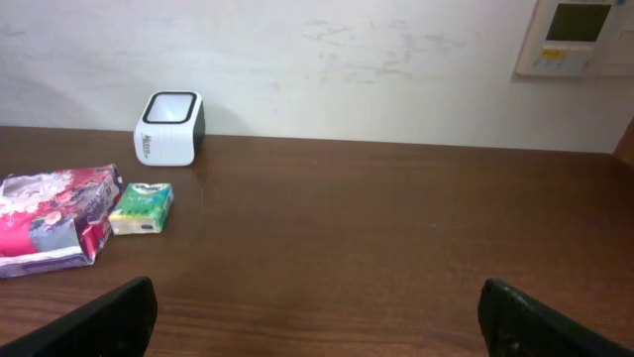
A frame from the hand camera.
The distance from the camera to the spot at [431, 56] is 0.561 m.
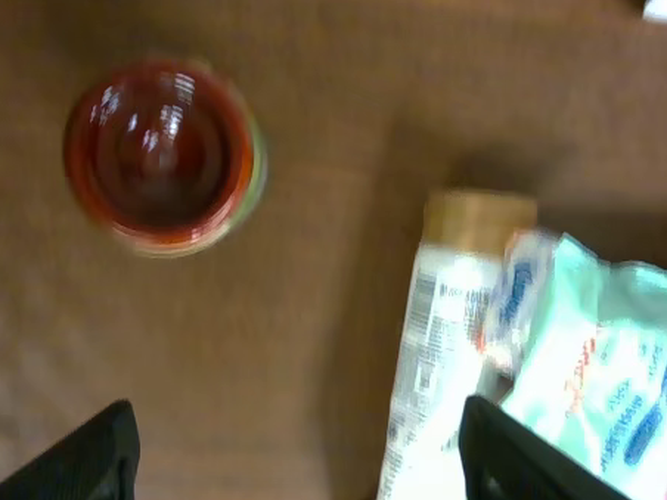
The distance from the camera to the spot at [514, 438] is 0.075 m.
